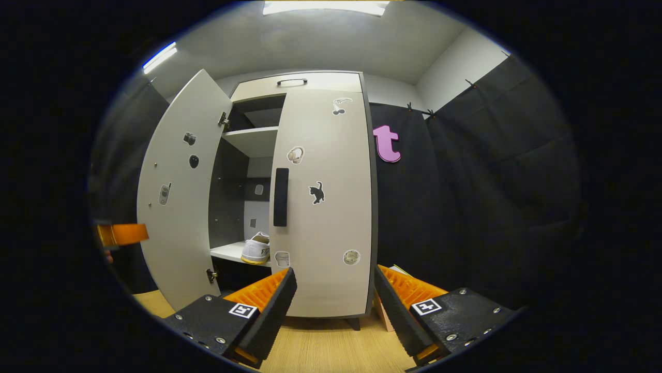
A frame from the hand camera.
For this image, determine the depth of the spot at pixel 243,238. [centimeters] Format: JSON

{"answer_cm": 66.5}

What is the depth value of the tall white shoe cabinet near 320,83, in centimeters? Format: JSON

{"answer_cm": 48.2}

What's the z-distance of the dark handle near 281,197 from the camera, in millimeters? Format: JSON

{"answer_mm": 344}

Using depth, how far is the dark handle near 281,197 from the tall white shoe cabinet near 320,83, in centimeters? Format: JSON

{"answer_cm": 48.4}

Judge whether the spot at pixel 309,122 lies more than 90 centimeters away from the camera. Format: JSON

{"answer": false}

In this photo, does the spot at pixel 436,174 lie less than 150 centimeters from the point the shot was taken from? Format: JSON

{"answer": true}

